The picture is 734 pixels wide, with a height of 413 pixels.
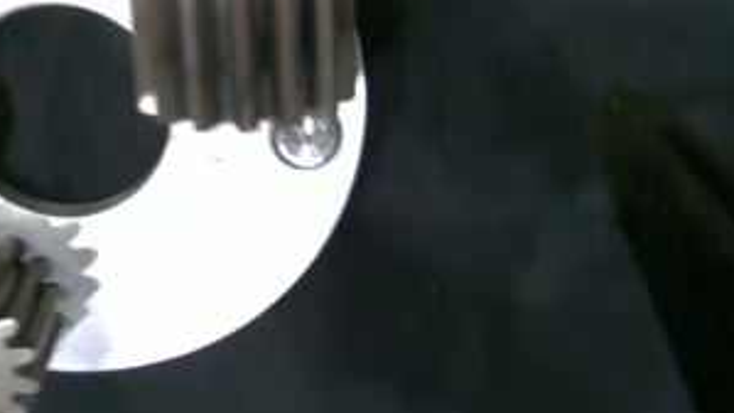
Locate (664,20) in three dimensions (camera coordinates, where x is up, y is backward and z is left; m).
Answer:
(0.042, -0.189, -0.066)

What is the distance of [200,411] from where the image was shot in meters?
0.216

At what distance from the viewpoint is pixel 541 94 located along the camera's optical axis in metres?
0.192

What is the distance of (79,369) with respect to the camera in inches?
8.12

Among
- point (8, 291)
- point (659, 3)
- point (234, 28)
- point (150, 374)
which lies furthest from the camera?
point (150, 374)

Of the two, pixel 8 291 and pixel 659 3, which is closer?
pixel 8 291

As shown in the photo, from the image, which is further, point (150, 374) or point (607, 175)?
point (150, 374)

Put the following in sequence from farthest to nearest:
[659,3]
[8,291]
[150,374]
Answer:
[150,374], [659,3], [8,291]

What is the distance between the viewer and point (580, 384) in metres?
0.229

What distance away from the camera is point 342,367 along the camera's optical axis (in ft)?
0.711

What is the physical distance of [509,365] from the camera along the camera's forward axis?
0.223m

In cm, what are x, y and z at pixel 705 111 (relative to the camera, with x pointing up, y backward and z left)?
(2.3, -20.1, -7.8)

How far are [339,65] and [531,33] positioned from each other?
63mm

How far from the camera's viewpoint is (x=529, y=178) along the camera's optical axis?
7.91 inches

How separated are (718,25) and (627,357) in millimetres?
89

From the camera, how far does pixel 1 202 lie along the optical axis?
0.173 meters

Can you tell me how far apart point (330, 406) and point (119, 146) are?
0.302ft

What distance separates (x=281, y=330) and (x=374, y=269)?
2.9 cm

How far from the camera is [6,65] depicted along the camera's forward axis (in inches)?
6.61

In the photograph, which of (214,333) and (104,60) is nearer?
(104,60)

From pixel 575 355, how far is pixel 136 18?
0.490 ft

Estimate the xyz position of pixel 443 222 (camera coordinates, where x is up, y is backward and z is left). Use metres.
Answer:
(-0.004, -0.203, -0.018)

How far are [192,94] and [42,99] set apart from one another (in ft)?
0.190
